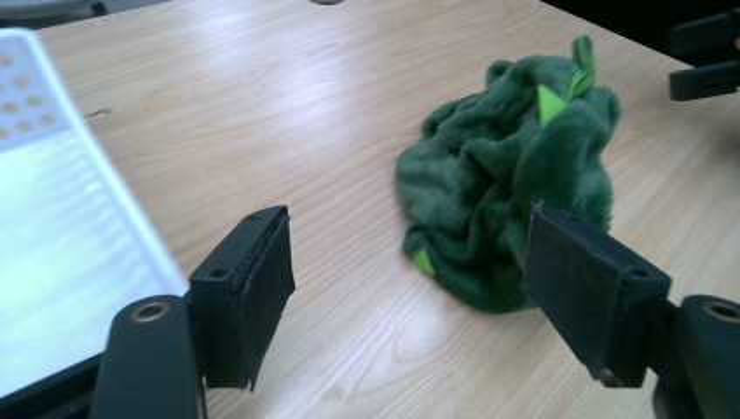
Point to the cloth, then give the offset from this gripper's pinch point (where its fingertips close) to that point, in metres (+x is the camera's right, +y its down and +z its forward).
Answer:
(508,184), offset (0.060, -0.020, 0.076)

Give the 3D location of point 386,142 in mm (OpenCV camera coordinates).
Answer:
(13, -55, 310)

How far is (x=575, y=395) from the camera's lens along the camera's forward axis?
195 mm

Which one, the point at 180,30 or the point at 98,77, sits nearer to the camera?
the point at 98,77

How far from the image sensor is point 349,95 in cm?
34.8

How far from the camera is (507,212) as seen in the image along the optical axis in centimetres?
18.9

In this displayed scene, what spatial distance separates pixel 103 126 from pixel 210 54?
0.127m

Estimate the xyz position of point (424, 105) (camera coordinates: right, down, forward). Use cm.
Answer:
(5.0, -9.5, 34.6)

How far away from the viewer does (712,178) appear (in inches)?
12.11

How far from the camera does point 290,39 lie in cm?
40.3

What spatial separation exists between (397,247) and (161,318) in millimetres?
191

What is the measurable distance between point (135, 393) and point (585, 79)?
20.1cm

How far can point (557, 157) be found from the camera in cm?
16.2

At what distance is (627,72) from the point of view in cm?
41.0

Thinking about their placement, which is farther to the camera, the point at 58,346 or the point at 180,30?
the point at 180,30

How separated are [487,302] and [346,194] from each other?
12.0cm

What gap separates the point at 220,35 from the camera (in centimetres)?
39.8
